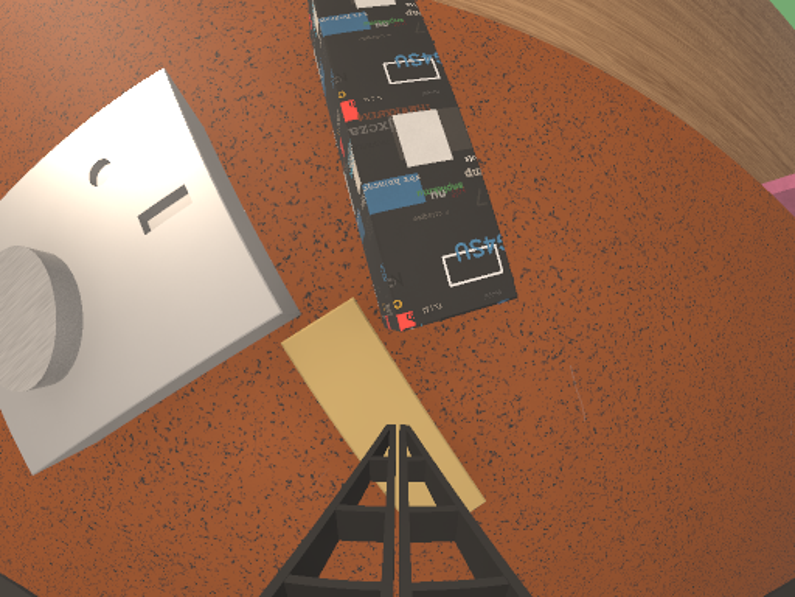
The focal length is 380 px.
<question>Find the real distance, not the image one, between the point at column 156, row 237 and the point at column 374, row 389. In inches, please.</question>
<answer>Around 4 inches.</answer>
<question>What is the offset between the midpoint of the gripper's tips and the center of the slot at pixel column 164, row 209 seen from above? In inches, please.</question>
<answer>Around 4 inches.</answer>
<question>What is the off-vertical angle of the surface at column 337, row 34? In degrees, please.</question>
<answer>Around 90°.</answer>
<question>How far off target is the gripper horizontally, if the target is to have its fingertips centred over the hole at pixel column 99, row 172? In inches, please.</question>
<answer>Around 5 inches.</answer>
